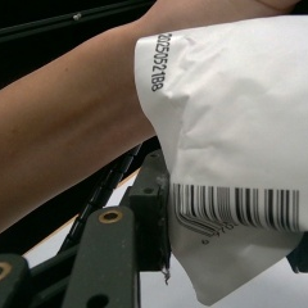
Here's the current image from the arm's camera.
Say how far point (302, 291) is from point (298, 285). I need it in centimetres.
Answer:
roughly 0.6cm
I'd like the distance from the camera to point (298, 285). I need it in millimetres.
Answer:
roughly 193mm
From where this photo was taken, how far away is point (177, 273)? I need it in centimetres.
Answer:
roughly 25.4cm
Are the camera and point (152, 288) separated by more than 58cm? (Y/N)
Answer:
N
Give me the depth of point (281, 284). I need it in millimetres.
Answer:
roughly 200mm
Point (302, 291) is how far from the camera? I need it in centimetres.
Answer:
roughly 18.7cm
